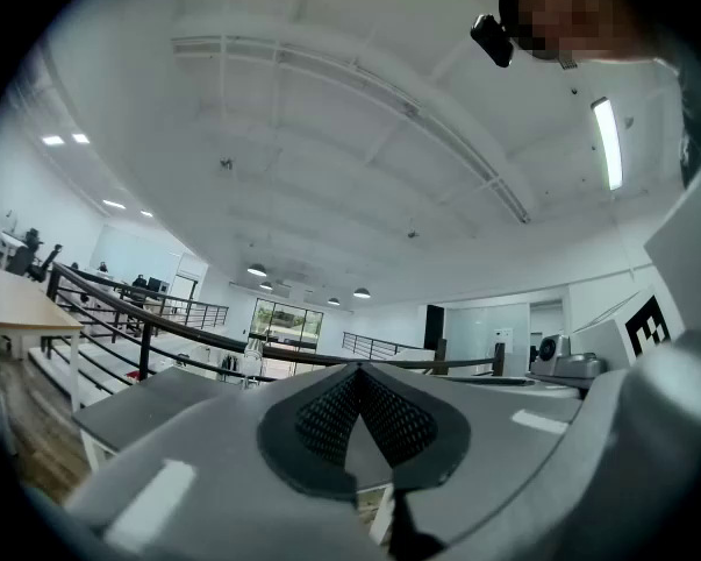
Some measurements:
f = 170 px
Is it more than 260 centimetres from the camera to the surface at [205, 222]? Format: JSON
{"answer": true}
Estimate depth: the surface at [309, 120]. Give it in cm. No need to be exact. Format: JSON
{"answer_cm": 193}
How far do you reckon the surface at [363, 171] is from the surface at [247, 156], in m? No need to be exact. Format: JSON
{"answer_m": 2.15}
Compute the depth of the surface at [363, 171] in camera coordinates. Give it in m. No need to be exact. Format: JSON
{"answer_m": 2.73}
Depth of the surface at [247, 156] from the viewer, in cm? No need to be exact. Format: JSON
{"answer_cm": 255}
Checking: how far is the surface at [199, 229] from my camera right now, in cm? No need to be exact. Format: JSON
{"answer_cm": 331}
